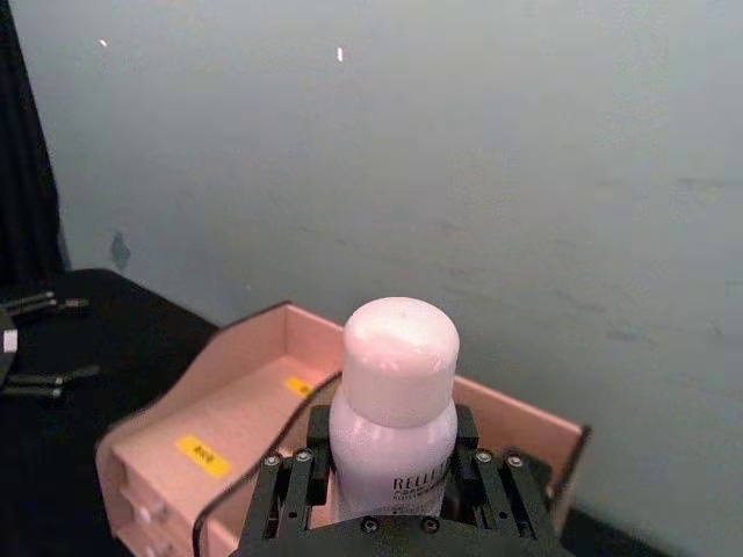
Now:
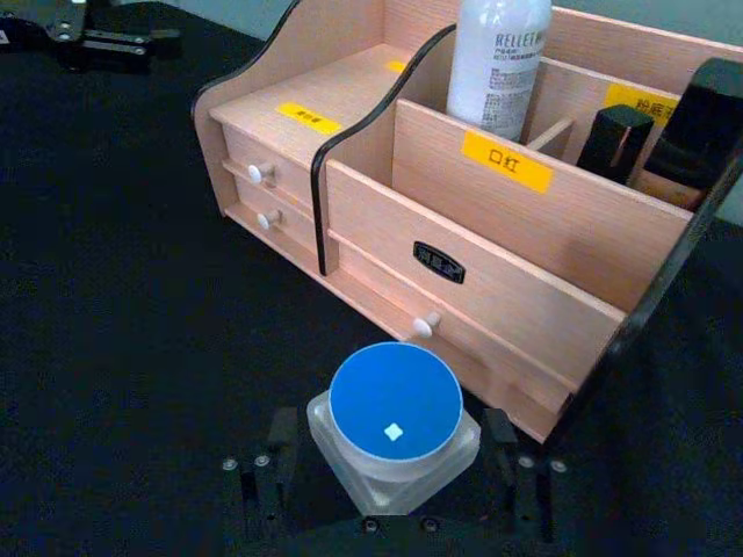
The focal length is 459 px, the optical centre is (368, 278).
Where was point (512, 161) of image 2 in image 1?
hidden
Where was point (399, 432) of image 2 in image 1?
out of view
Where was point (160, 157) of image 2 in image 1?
[64, 456]
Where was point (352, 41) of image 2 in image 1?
[257, 360]
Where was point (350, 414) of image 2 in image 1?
out of view
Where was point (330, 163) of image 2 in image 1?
[211, 525]
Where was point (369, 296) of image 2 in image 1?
out of view
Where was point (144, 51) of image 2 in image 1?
[60, 392]
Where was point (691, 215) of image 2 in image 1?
out of view
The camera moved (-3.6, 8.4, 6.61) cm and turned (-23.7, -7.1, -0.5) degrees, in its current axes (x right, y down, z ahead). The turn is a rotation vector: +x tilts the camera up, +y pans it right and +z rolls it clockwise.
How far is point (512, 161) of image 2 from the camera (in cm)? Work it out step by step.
Same point in image 1: hidden, so can't triangulate
Estimated depth: about 22.6 cm
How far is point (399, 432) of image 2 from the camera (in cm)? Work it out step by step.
Same point in image 1: out of view, so can't triangulate
Estimated depth: about 17.3 cm
